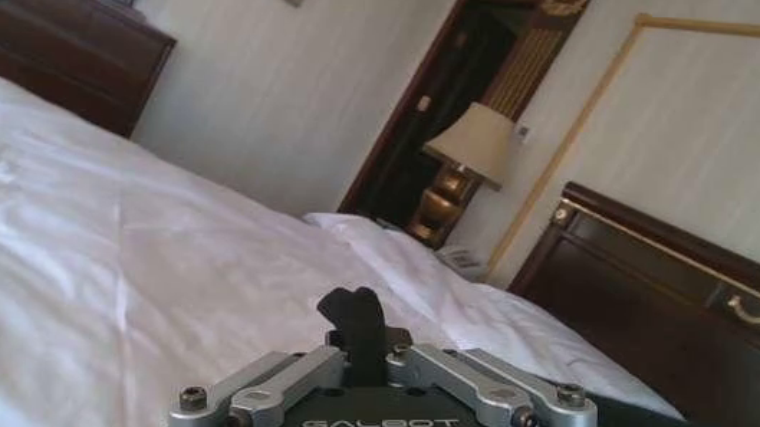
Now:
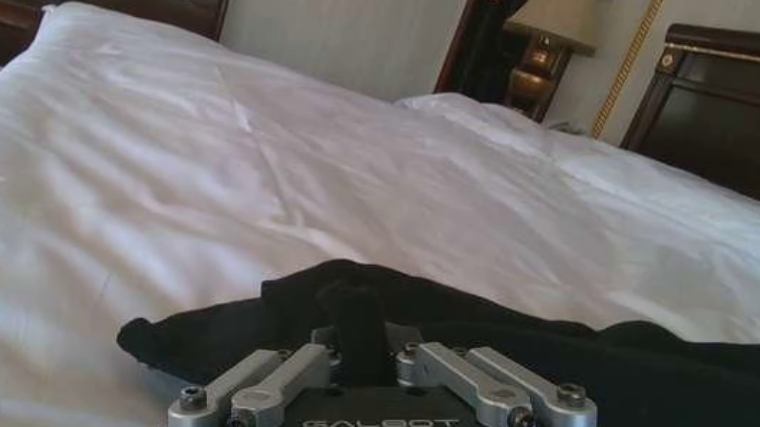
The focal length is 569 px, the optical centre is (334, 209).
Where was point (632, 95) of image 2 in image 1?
[527, 237]
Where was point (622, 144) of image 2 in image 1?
[513, 283]
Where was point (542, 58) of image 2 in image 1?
[453, 184]
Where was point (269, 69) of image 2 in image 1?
[177, 190]
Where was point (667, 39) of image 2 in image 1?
[563, 194]
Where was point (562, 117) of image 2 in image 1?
[463, 243]
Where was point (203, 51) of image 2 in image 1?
[104, 160]
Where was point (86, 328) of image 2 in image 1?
out of view
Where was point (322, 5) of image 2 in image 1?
[257, 84]
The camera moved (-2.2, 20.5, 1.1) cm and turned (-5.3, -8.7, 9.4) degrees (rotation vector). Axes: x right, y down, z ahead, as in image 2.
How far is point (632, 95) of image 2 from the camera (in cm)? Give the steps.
Same point in image 1: (527, 237)
Lens distortion: small
Without the rotation = (527, 237) rotated by (5.3, 8.7, -9.4) degrees = (627, 143)
Disparity in y = 143 - 95 = 48 px
Pixels from centre = 143 - 209 = -66 px
Depth = (focal length * move down - pixels from centre * move ahead) / disparity = (569 * 20.5 - (-66) * 1.1) / 48 = (11664.5 - (-72.6)) / 48 = 11737.1 / 48 = 244.5 cm
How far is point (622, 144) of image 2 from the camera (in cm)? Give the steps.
Same point in image 1: (513, 283)
Lens distortion: small
Without the rotation = (513, 283) rotated by (5.3, 8.7, -9.4) degrees = (618, 194)
Disparity in y = 194 - 144 = 50 px
Pixels from centre = 194 - 209 = -15 px
Depth = (focal length * move down - pixels from centre * move ahead) / disparity = (569 * 20.5 - (-15) * 1.1) / 50 = (11664.5 - (-16.5)) / 50 = 11681 / 50 = 233.6 cm
